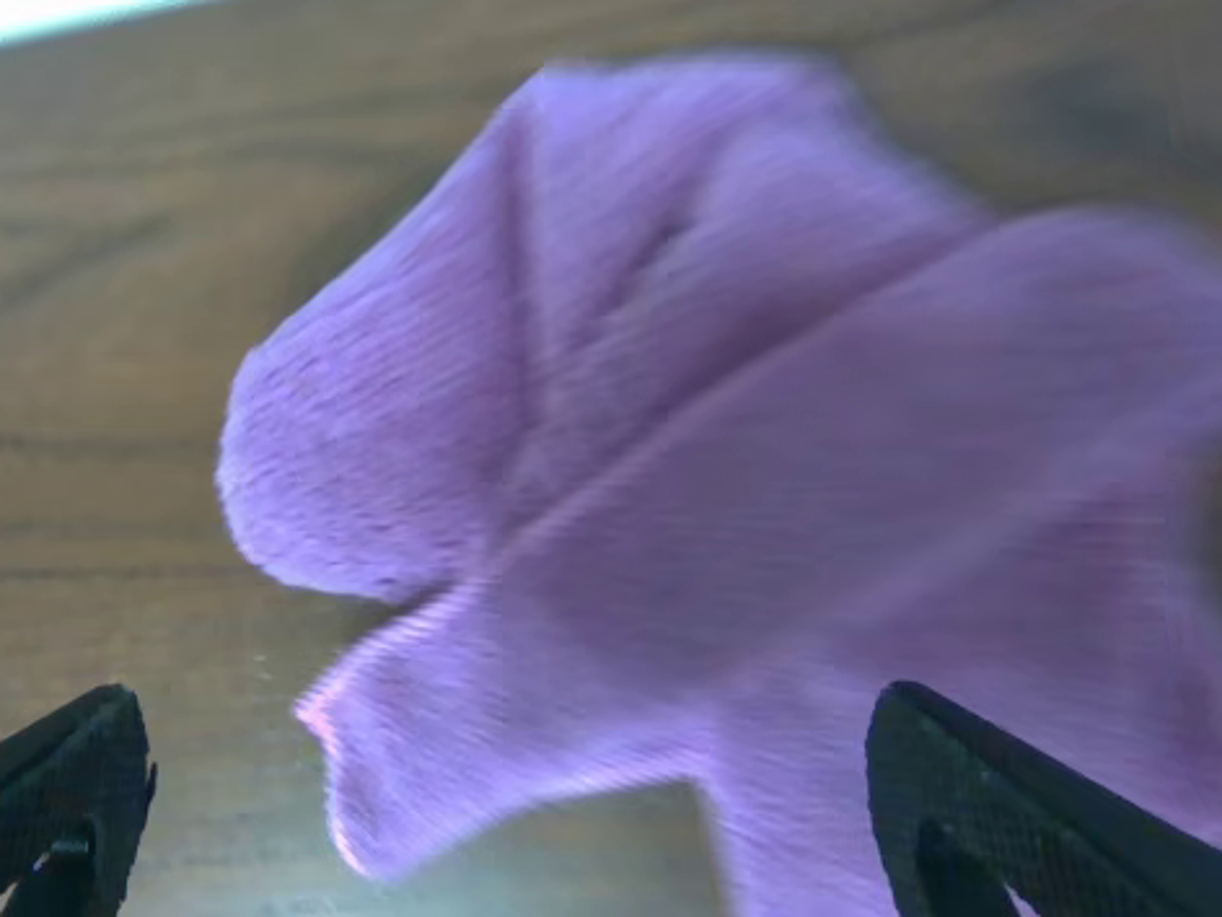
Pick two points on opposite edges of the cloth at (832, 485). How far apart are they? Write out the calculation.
Actual span ~ 18.4 cm
Endpoints: (218, 485), (1202, 485)
Apparent span = 1202 - 218 = 984 px
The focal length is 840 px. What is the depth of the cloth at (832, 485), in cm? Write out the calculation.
Distance = focal length * actual span / apparent span = 840 * 18.4 / 984 = 15.7 cm
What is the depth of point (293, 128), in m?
0.21
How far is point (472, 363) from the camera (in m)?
0.17
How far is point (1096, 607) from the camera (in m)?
0.15
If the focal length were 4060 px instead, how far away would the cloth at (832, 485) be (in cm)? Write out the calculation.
Distance = focal length * actual span / apparent span = 4060 * 18.4 / 984 = 75.9 cm
